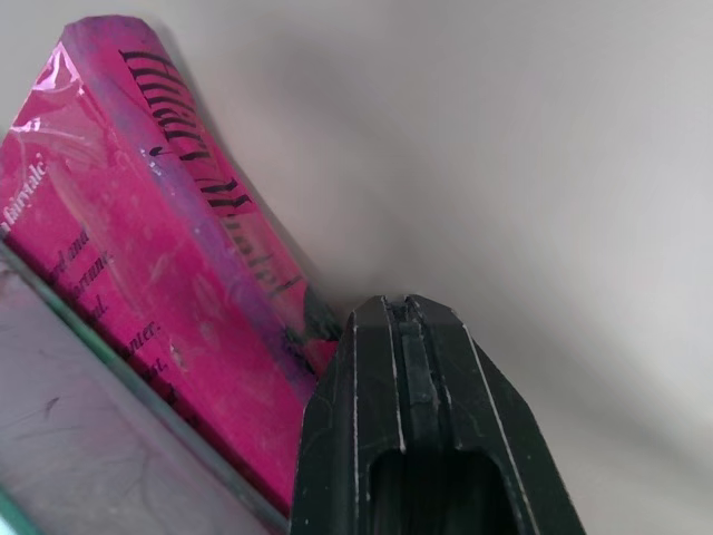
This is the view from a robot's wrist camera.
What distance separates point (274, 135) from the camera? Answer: 10 centimeters
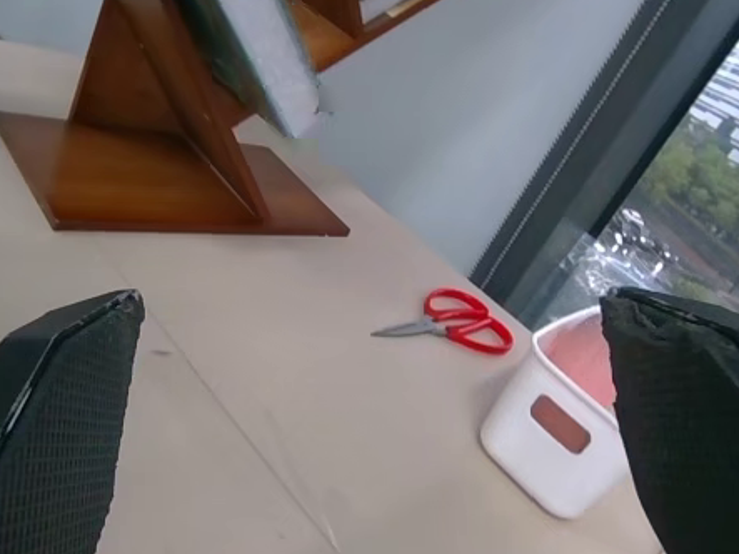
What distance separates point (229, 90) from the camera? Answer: 46 centimeters
